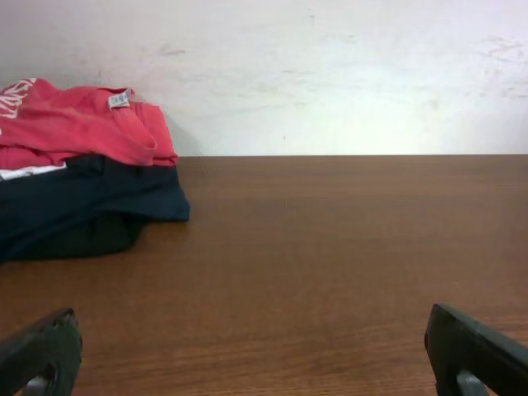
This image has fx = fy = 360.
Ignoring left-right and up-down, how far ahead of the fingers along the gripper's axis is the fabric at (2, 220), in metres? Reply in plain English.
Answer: Looking down the gripper's axis, the fingertips are behind the fabric at (2, 220) by 0.23 metres.
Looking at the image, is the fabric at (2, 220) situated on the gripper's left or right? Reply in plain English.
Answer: With respect to the fingers, the fabric at (2, 220) is located on the left.
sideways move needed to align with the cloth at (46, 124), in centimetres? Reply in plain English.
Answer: The left/right displacement of the cloth at (46, 124) relative to the tool tip is 23 centimetres left.
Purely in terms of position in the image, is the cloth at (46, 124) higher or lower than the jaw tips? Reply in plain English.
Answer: The cloth at (46, 124) is higher in the image.
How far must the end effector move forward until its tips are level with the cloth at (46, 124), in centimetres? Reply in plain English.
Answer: Depth-wise, along the approach, the cloth at (46, 124) lies in front of the fingers by 32 centimetres.
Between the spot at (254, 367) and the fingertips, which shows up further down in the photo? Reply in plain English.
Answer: In the photo, the spot at (254, 367) appears further down.
